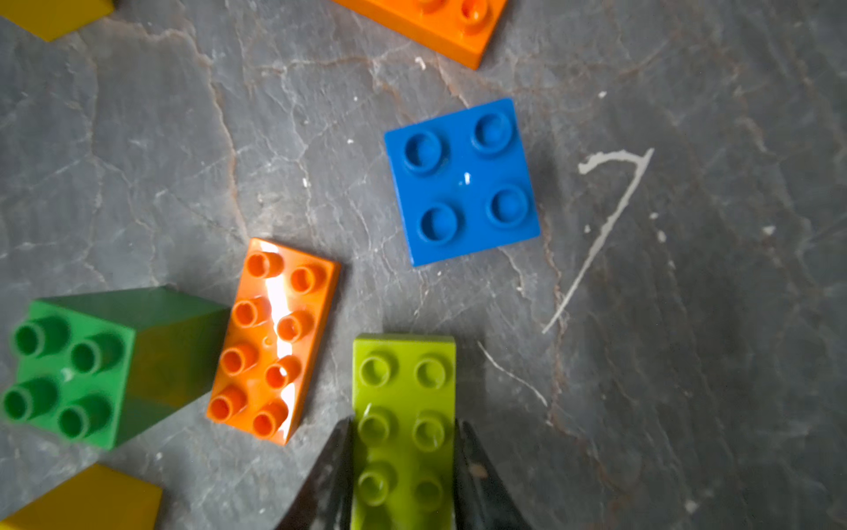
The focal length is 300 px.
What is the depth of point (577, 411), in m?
0.105
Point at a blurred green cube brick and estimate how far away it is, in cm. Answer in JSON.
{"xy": [91, 362], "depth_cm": 8.0}
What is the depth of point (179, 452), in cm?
11.8
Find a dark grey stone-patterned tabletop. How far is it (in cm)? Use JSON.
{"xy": [687, 275], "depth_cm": 10.1}
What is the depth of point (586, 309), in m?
0.104
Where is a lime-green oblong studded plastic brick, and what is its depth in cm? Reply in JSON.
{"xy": [404, 386], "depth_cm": 8.6}
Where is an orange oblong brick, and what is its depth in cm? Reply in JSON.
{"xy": [274, 340], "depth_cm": 10.5}
